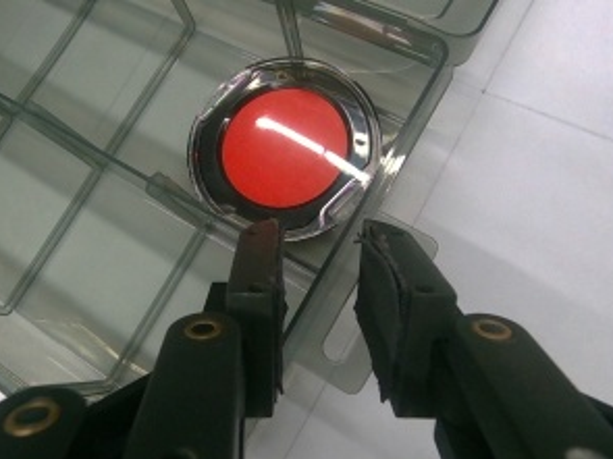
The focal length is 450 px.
The camera is separated from the round red disc by 139 millimeters.
The width across the round red disc works out to 37 millimeters.
